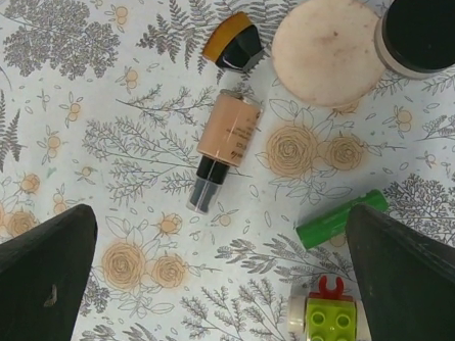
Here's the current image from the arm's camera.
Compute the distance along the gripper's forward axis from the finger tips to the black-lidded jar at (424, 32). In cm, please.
18.0 centimetres
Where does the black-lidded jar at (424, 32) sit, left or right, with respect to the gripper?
right
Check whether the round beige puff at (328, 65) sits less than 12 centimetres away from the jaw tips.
no
